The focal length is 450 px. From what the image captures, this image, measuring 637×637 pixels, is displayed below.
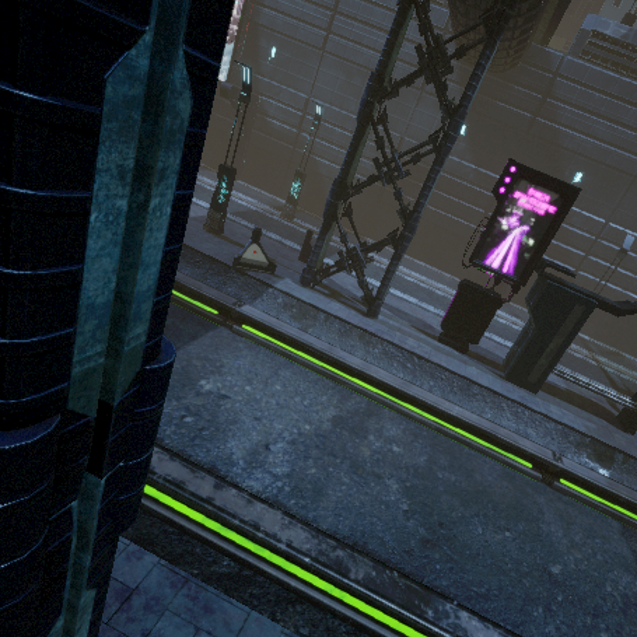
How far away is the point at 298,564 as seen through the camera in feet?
20.6

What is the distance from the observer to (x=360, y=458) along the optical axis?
999 centimetres

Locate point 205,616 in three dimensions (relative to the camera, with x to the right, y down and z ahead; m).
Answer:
(-1.26, 3.32, 4.75)

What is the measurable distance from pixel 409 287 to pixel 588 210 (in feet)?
38.9

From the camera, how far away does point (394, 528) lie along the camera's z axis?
8355 millimetres

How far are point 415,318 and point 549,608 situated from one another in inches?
425

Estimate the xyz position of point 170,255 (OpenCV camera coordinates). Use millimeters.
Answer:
(-667, -275, 2094)

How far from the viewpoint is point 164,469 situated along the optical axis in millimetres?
6924

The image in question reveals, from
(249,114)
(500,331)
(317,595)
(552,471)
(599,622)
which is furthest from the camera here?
(249,114)

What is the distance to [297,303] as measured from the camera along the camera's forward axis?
14738mm

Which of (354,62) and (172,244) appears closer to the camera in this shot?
(172,244)

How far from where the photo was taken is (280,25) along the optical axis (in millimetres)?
26725

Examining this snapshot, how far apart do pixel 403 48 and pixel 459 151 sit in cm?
605

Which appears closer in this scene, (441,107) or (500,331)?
(441,107)

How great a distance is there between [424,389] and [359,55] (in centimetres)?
2094

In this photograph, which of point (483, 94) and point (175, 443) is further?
point (483, 94)

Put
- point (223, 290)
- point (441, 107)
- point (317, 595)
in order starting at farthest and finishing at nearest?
point (223, 290) → point (441, 107) → point (317, 595)

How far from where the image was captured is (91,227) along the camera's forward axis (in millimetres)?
1574

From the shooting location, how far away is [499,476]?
11.2 metres

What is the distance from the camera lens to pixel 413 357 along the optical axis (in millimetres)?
13979

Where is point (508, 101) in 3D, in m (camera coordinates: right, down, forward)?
(9.95, -11.16, 24.04)

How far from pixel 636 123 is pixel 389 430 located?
21.7 metres

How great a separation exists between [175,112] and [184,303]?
40.7ft
